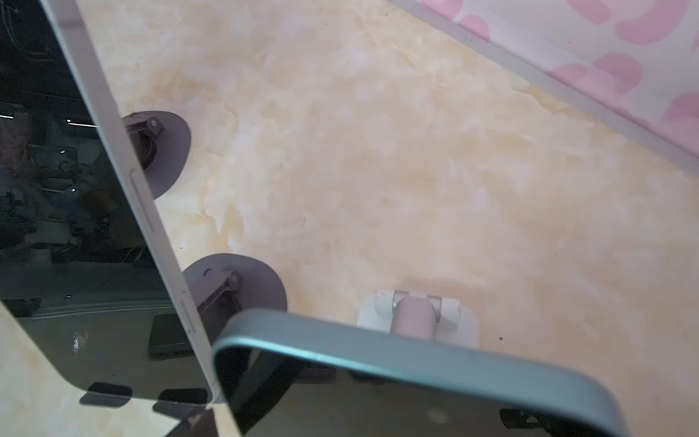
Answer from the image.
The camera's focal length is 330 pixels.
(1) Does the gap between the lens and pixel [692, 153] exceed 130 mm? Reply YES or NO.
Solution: YES
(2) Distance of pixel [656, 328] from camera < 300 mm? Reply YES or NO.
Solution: YES
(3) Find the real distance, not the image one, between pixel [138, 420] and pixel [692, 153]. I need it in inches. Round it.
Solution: 15 in
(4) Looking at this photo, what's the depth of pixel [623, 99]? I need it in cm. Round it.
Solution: 25 cm
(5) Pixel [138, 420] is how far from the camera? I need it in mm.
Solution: 187 mm
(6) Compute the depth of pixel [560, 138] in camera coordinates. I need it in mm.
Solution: 230 mm
